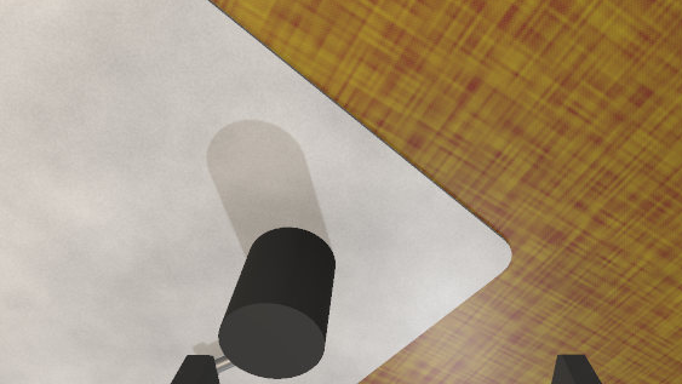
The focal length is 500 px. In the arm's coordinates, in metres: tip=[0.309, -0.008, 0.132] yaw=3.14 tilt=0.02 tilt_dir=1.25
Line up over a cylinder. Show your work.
Cylinder: at (280, 305)
Going straight down, the gripper lands at: (384, 177)
Gap right in the picture ≈ -0.032 m
Gap up in the picture ≈ -0.022 m
Picture right, in the arm's axes = (cos(yaw), sin(yaw)) = (cos(3.14), sin(3.14)) = (-1.000, 0.002)
Picture up, in the arm's axes = (-sin(yaw), cos(yaw)) = (-0.002, -1.000)
Move = gap right × picture right + gap up × picture up = -0.032 × (-1.000, 0.002) + (-0.022) × (-0.002, -1.000) = (0.032, 0.022) m
Goal = tip + move = (0.309, -0.008) + (0.032, 0.022) = (0.341, 0.014) m
Distance to move = √(0.032² + 0.022²) = 0.039 m
Lined up before the move (within 0.02 m)? 0.039 ≥ 0.02, so no
